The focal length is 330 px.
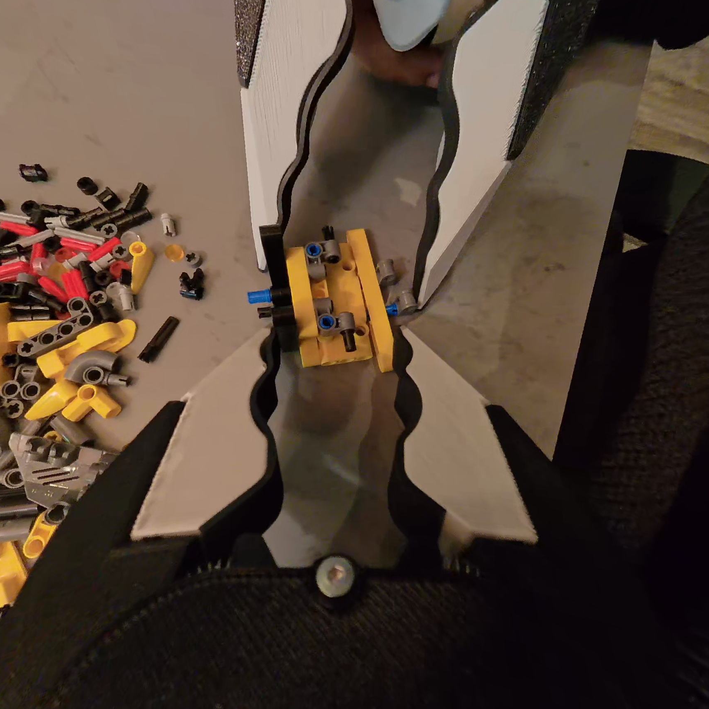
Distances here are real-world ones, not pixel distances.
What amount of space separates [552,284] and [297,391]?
13.7 cm

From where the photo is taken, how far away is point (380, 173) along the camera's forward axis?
0.182 meters

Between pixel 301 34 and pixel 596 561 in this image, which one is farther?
pixel 301 34

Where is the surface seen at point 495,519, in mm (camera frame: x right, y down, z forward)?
(27, 32, 64)

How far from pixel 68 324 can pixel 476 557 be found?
172 millimetres

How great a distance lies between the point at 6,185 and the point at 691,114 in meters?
1.897

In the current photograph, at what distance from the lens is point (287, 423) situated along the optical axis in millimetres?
143

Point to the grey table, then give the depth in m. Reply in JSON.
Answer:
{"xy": [95, 77], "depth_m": 0.180}

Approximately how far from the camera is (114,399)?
139 millimetres

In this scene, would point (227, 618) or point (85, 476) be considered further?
point (85, 476)

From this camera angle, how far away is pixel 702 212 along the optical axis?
152mm

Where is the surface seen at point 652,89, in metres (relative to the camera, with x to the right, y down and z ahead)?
(1.063, -0.942, 1.270)

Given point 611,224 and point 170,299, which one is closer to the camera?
point 170,299

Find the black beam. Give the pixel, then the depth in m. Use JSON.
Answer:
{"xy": [273, 278], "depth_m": 0.140}

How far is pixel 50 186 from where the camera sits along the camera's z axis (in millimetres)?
161

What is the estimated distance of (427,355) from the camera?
11.5 centimetres

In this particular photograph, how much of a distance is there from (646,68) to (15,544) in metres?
0.408

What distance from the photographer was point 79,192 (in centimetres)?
16.2

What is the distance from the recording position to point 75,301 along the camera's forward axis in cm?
14.1
